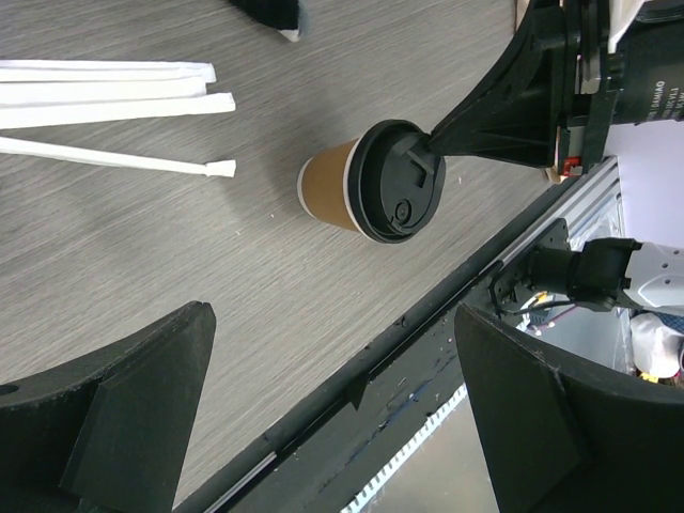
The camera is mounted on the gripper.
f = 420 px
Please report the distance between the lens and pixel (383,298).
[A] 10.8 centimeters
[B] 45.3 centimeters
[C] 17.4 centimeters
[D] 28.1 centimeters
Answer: B
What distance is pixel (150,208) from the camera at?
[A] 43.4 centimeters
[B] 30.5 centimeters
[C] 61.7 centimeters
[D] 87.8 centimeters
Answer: B
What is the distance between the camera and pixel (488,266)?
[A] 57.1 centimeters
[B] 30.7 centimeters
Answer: A
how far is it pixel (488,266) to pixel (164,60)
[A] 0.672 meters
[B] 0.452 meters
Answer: B
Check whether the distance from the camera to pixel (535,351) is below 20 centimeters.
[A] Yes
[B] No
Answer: A
